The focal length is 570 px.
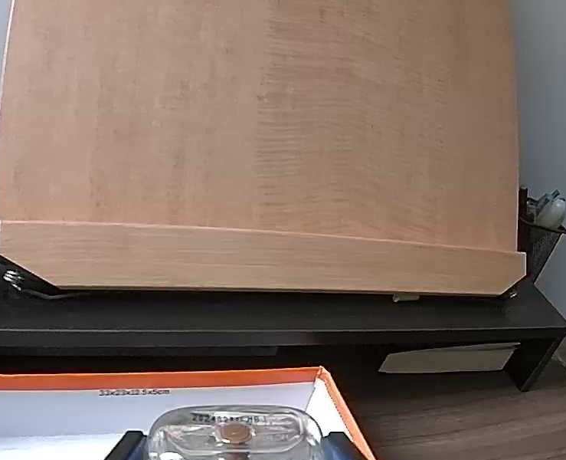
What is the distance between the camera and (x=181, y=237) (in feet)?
1.003

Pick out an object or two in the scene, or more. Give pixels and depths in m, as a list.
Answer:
- orange-rimmed box [132, 386]: 0.289 m

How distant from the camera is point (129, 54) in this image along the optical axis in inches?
12.29

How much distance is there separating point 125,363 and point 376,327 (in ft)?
0.495

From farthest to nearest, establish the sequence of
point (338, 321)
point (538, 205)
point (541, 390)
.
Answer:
point (538, 205), point (541, 390), point (338, 321)

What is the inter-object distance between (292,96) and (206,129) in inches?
2.43

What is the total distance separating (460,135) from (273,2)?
6.61 inches

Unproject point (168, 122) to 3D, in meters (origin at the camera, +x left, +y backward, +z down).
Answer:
(0.064, -0.321, -0.063)

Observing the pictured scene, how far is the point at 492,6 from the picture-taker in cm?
43.8

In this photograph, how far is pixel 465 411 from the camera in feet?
1.351

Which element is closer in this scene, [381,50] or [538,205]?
[381,50]

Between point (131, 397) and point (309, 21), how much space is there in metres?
0.259

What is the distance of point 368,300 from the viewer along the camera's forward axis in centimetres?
36.3

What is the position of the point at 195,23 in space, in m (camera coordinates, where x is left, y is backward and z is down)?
(0.050, -0.330, -0.127)

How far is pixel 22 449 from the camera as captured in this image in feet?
0.889

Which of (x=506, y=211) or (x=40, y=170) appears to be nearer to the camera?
(x=40, y=170)

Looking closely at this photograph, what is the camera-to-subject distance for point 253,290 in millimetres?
326

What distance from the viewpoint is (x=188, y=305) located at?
0.307 meters
